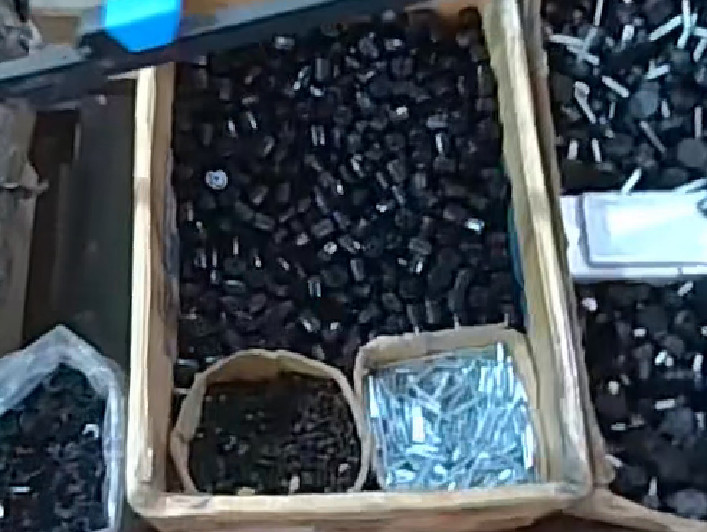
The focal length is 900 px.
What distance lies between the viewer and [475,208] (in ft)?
2.852

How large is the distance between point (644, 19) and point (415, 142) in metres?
0.283

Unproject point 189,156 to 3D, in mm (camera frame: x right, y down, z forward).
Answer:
(-167, -111, 903)

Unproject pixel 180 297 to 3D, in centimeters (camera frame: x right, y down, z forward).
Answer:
(-17.0, 3.1, 87.8)

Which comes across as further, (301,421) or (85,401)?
(301,421)

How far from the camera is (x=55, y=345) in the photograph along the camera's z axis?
72.3cm

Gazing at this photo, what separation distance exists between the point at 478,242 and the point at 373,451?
225 millimetres

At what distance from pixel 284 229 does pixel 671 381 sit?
0.391 meters

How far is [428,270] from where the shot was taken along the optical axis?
0.869 metres

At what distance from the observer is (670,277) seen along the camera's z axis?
860 mm

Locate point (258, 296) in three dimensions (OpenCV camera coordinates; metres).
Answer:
(-0.095, 0.030, 0.890)

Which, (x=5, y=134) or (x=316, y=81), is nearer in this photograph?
(x=5, y=134)

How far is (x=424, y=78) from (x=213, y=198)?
24.6 centimetres

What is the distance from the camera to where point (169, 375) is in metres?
0.811

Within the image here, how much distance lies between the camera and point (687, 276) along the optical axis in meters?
0.874

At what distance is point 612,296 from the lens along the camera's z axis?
2.776 ft

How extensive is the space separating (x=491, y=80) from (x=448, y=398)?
0.320 metres

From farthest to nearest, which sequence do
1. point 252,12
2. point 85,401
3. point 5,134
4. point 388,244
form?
point 388,244, point 5,134, point 85,401, point 252,12

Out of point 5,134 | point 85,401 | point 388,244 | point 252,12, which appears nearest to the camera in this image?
point 252,12

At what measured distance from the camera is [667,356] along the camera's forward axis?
83.8 cm

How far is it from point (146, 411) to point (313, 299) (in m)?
0.246

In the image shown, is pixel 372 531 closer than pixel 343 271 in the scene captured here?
Yes

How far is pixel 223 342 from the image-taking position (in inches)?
33.86
